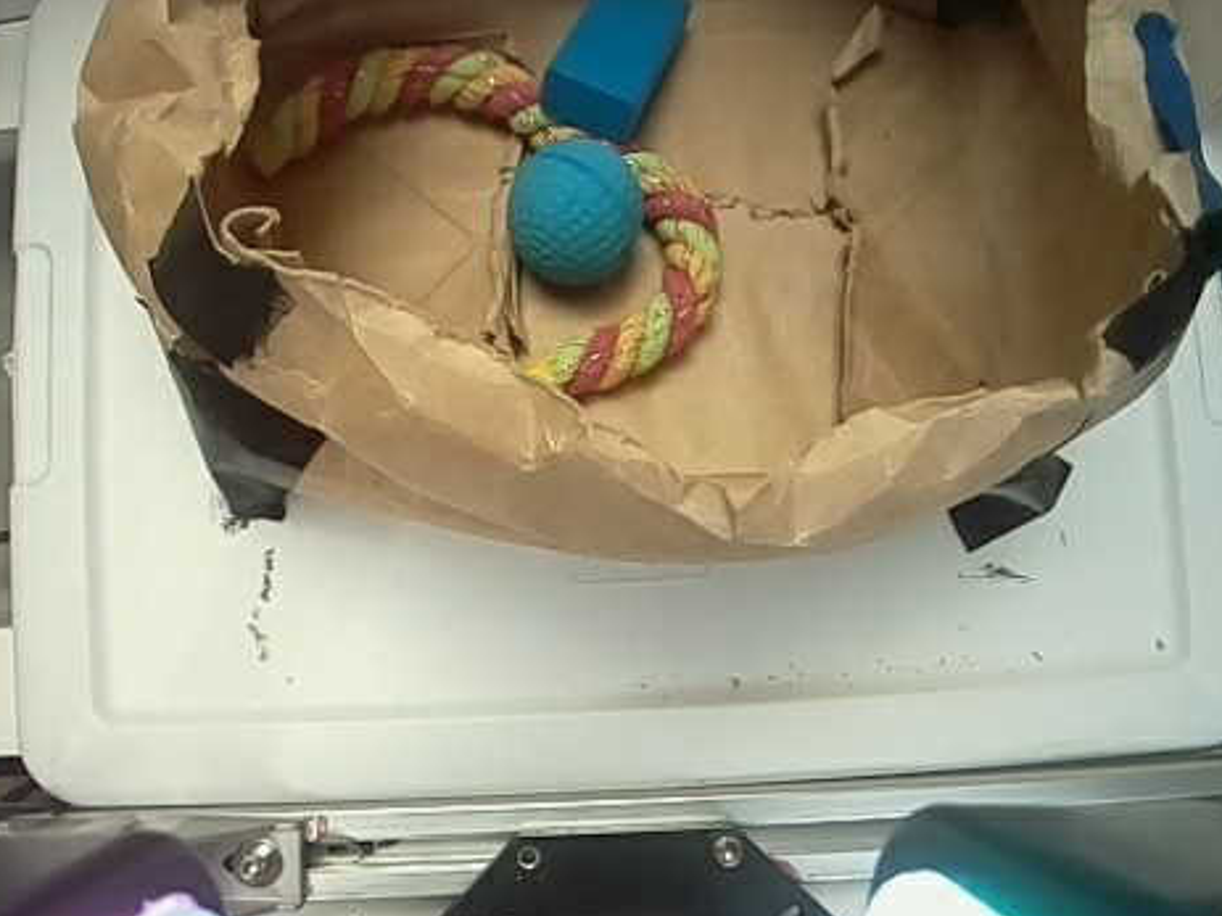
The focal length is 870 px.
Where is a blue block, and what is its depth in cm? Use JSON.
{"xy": [613, 59], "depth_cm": 25.8}
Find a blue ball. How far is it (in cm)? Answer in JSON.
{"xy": [576, 204], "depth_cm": 24.1}
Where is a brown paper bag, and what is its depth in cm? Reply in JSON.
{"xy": [959, 204], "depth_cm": 27.9}
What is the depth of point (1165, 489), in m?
0.270
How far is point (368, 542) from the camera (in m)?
0.279
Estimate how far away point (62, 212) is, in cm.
29.1
